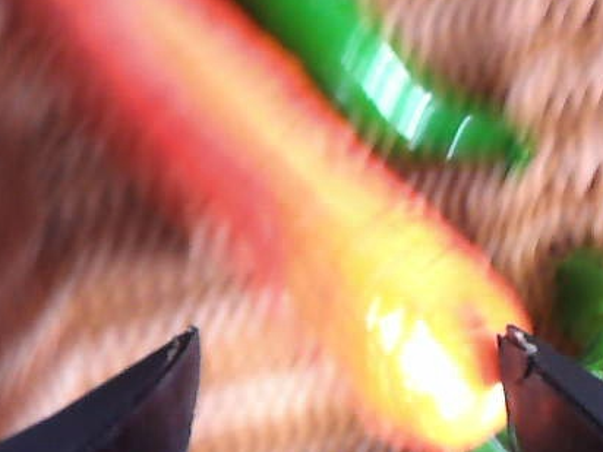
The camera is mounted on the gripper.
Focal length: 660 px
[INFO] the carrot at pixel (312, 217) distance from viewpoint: 135 mm
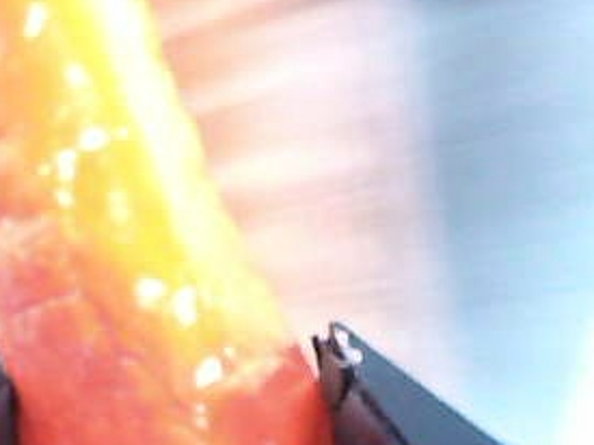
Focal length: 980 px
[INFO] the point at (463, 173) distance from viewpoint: 354 mm
